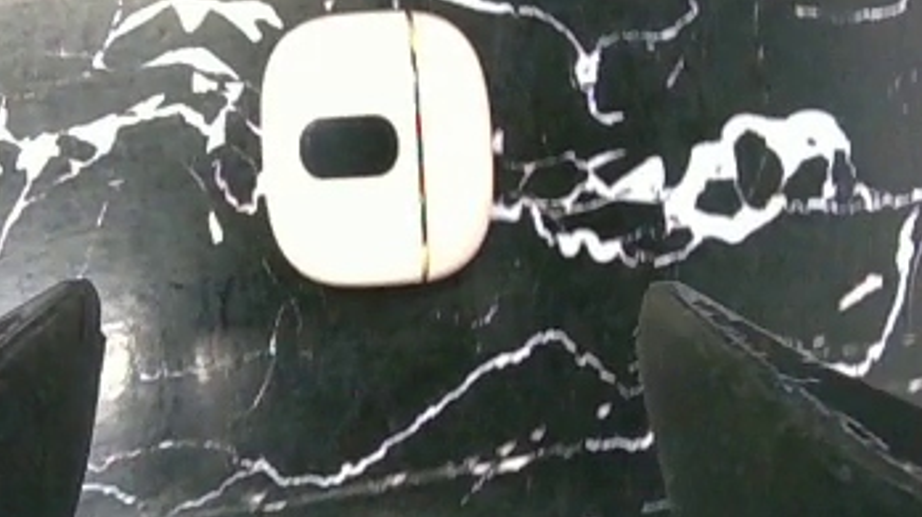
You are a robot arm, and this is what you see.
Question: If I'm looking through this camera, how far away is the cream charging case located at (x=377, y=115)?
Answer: ~19.8 cm

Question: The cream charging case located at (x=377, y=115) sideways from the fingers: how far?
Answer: right: 0.3 cm

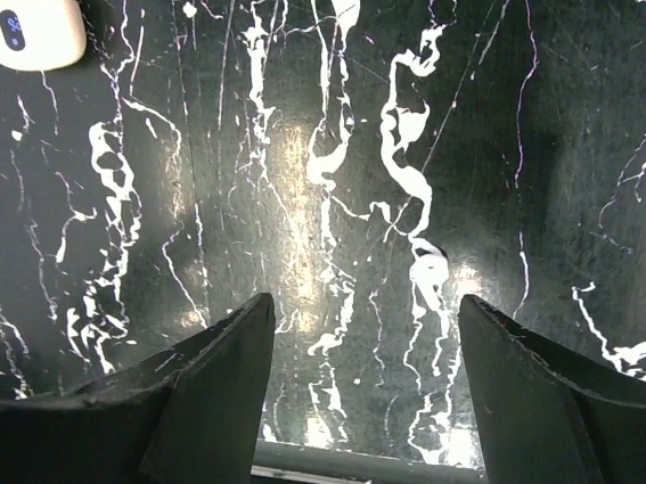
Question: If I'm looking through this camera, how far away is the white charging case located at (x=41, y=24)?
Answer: ~21.6 cm

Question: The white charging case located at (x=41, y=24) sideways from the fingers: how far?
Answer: left: 15.8 cm

